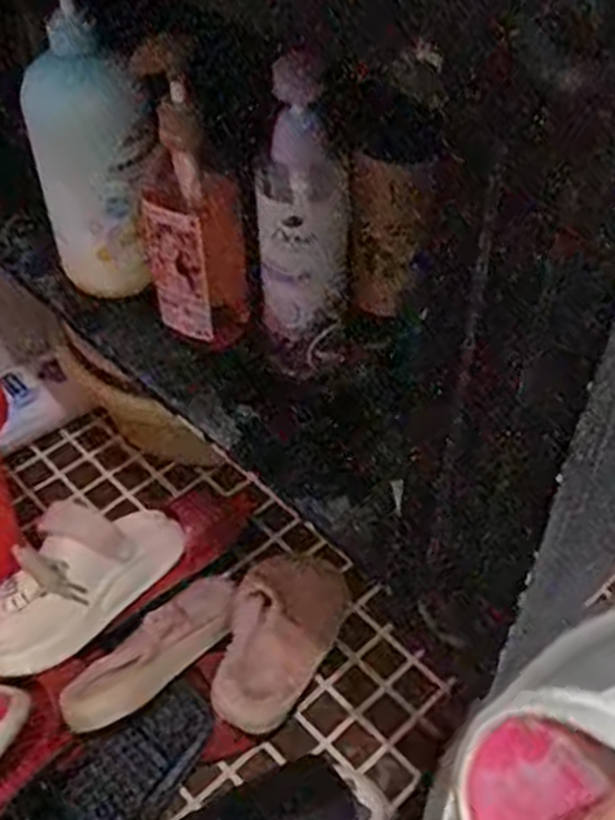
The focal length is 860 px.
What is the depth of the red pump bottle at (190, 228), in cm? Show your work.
Opposite edges: (179, 77), (207, 345)
Real size ~ 19.9 cm
Size in pixels = sqrt((207 - 179)**2 + (345 - 77)**2) = 269 px
Depth = focal length * real size / size in pixels = 860 * 19.9 / 269 = 63.6 cm
